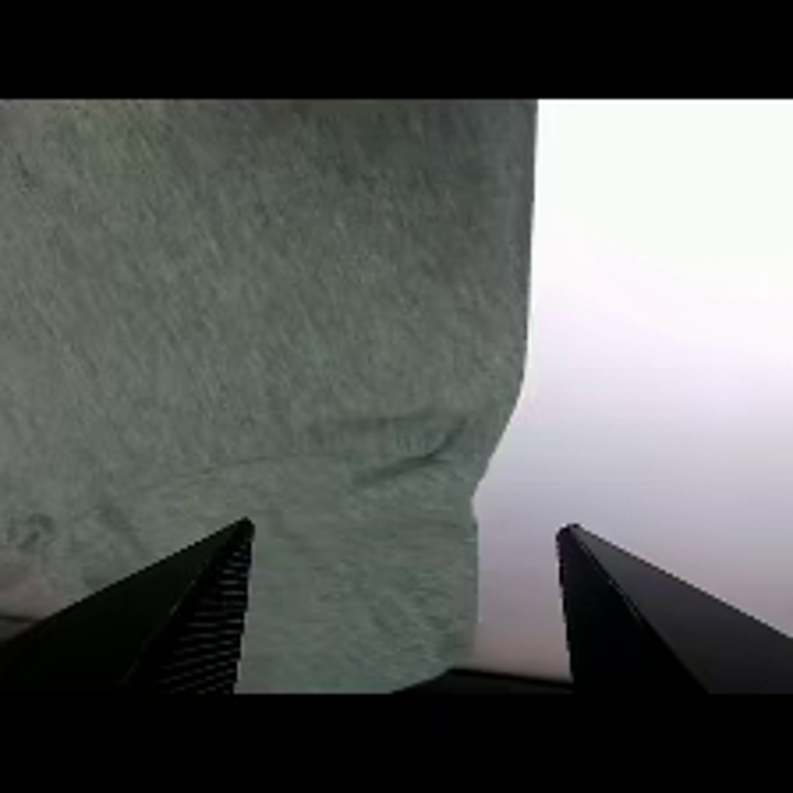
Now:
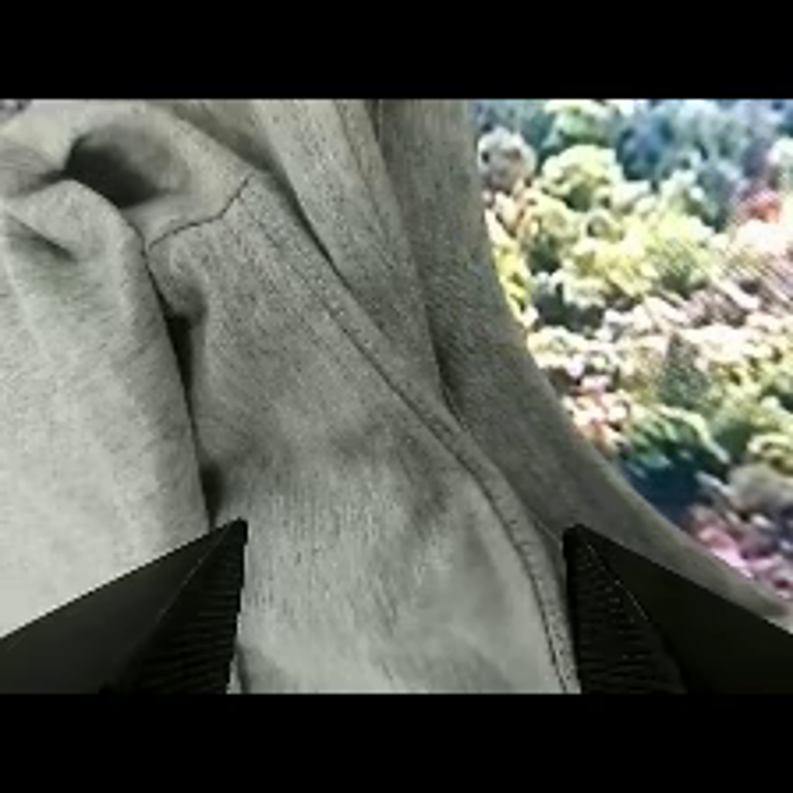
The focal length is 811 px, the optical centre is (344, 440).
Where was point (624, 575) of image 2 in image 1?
on the gripper
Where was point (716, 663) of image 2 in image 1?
on the gripper
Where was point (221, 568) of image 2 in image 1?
on the gripper
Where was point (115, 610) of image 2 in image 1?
on the gripper
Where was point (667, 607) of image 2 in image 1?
on the gripper
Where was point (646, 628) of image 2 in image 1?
on the gripper
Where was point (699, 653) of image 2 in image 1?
on the gripper
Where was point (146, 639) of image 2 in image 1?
on the gripper
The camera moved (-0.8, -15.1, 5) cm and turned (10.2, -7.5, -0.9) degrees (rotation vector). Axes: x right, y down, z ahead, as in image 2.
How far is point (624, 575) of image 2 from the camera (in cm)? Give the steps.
In image 1: it moves with the camera, so can't triangulate
Depth by eye ≈ 14.6 cm
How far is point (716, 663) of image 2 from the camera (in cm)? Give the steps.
In image 1: it moves with the camera, so can't triangulate
Depth by eye ≈ 11.8 cm
